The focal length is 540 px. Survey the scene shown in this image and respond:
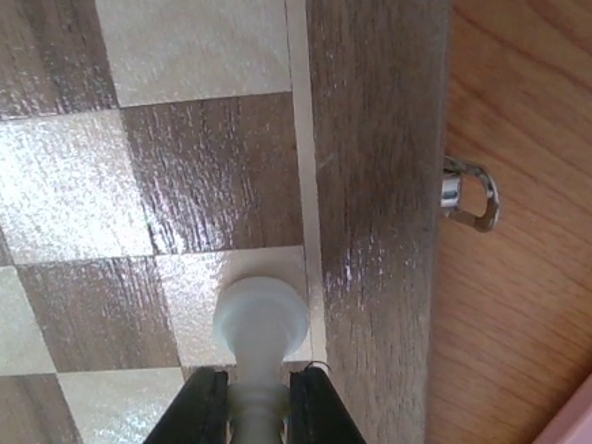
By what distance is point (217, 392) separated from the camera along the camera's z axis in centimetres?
7.8

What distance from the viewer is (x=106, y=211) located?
9.9 centimetres

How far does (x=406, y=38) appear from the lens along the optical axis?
8.5 cm

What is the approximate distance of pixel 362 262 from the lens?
0.349 feet

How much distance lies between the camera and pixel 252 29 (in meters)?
0.083

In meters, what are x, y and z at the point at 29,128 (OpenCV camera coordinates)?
(-0.047, -0.016, 0.090)

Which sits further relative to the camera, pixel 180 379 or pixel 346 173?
pixel 180 379

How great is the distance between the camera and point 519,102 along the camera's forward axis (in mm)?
116

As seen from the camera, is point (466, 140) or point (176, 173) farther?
point (466, 140)

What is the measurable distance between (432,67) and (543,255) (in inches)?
2.78

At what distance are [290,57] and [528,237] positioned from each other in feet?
0.263

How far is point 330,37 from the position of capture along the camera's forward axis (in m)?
0.084

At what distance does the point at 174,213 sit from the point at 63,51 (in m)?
0.034

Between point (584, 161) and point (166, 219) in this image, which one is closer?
point (166, 219)

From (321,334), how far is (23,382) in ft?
0.234

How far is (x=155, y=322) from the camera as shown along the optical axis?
11.3cm

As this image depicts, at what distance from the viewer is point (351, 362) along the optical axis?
120 mm

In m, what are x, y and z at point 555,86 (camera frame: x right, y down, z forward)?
(0.054, -0.028, 0.114)

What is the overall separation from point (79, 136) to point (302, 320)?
0.179ft

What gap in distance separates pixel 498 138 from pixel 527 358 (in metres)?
0.069

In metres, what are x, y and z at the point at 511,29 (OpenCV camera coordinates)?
(0.043, -0.038, 0.108)
